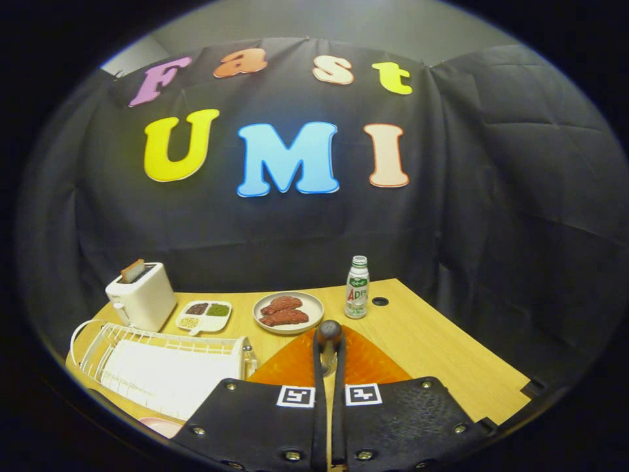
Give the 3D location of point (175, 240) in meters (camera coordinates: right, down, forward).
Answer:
(-0.515, 0.012, 0.673)

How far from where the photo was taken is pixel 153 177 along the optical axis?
0.610 m

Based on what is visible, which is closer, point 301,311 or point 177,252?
point 301,311

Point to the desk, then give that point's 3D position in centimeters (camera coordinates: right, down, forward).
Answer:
(449, 354), at (28.7, 29.3, 32.7)

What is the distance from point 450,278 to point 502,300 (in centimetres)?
30.5

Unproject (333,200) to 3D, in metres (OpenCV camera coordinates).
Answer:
(0.067, -0.146, 0.752)

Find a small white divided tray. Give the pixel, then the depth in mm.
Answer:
(205, 316), 517 mm

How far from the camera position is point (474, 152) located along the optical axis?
0.622 metres

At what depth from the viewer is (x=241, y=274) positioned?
745 millimetres

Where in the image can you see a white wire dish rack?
(121, 344)

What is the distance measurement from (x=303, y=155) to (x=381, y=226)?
42.0 cm

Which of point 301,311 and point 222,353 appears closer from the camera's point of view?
point 222,353

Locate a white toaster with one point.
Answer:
(141,298)

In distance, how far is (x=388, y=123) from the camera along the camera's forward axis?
0.724 meters

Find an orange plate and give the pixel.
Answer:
[363, 362]

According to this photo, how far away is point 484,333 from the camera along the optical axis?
1.810 feet

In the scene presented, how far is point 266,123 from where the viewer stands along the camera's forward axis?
65.7 cm

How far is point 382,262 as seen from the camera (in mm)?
832

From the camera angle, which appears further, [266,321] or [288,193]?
[288,193]

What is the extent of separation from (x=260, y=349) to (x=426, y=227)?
0.818 meters

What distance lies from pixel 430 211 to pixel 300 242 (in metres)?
0.575

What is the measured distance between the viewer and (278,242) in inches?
29.48

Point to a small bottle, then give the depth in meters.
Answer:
[357, 288], 0.508 meters
